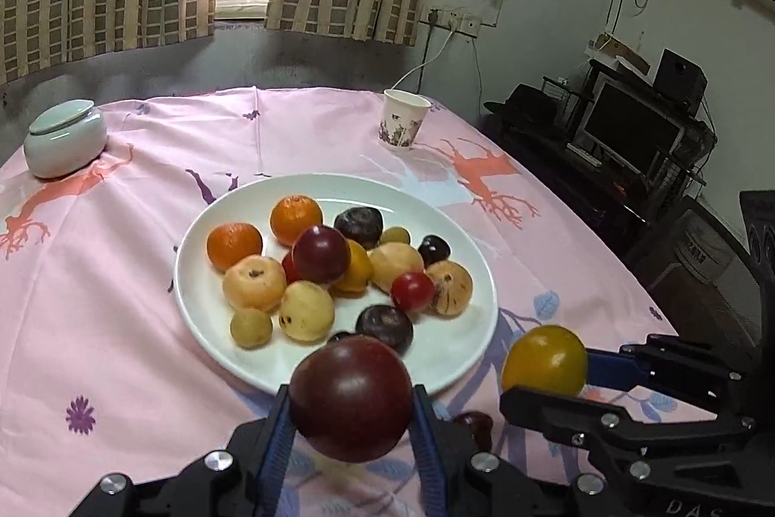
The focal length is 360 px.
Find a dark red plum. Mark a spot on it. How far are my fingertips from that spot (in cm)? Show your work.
Where the fingertips would meet: pixel (349, 395), depth: about 13.1 cm
Dark red plum: pixel (351, 396), depth: about 9.8 cm
Ahead = object depth - fingertip depth = 9.8 - 13.1 = -3.3 cm
Right of the fingertips: about 0.0 cm
Down from the fingertips: about -0.8 cm
Total distance = sqrt(ahead^2 + right^2 + down^2) = sqrt((-3.3)^2 + 0.0^2 + (-0.8)^2) = 3.4 cm
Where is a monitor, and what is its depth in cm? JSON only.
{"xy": [633, 128], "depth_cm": 99.6}
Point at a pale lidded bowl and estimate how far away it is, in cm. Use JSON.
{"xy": [66, 137], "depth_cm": 33.6}
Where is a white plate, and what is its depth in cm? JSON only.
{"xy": [210, 334], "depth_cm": 22.3}
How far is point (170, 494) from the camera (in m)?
0.068
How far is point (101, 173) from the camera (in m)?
0.370
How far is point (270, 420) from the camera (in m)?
0.097
